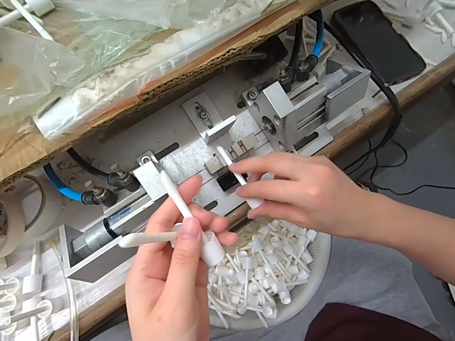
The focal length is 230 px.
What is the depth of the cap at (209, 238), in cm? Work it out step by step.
Endpoints: (164, 170), (216, 265)
True size: about 8.2 cm
Size in pixels = sqrt((216 - 164)^2 + (265 - 170)^2) = 108 px
Depth = focal length * true size / size in pixels = 230 * 8.2 / 108 = 17.5 cm
